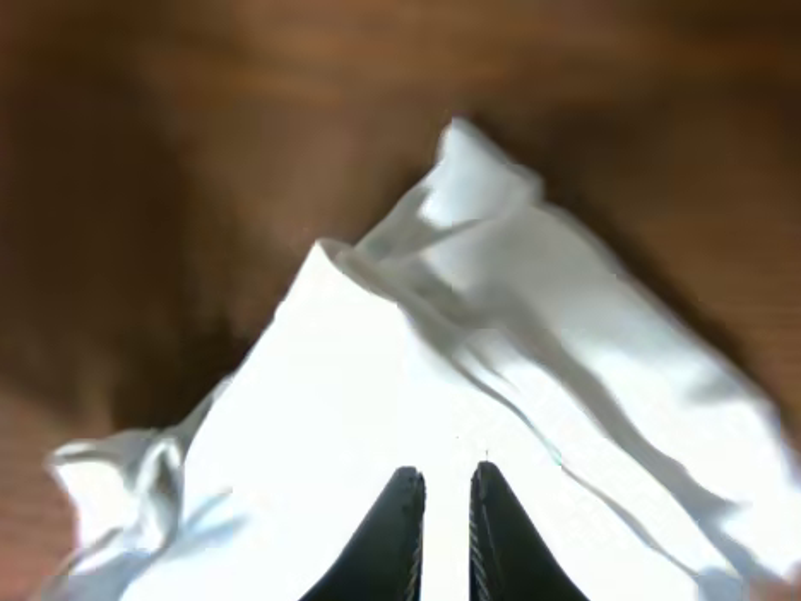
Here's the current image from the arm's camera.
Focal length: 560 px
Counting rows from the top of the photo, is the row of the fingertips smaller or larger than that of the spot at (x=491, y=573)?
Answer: smaller
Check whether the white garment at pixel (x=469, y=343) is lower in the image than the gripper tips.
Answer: no
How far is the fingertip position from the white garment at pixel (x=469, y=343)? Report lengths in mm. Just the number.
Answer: 95
